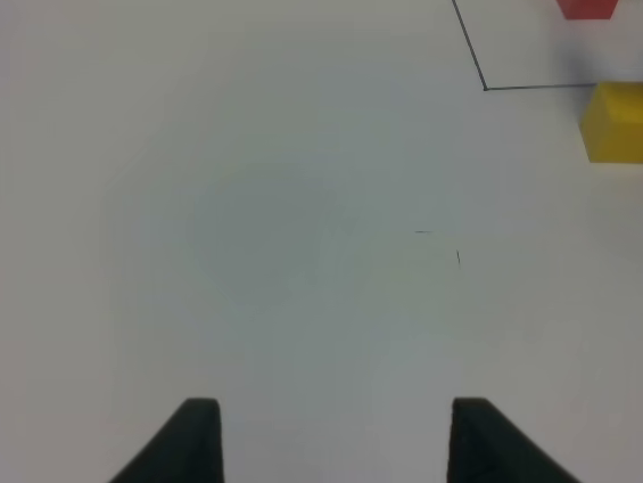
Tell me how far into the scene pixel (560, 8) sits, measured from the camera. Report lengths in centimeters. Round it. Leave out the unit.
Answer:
52
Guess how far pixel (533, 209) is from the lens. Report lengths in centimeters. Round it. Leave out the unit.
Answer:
38
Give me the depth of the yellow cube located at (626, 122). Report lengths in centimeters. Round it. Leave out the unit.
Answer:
39
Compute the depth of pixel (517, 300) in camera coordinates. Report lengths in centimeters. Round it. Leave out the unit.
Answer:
34
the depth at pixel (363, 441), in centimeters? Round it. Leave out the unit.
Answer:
29
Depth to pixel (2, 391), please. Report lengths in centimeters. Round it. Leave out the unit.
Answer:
30
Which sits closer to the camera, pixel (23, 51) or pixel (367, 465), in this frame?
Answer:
pixel (367, 465)
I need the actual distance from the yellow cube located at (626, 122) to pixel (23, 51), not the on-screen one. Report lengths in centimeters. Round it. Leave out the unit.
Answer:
38
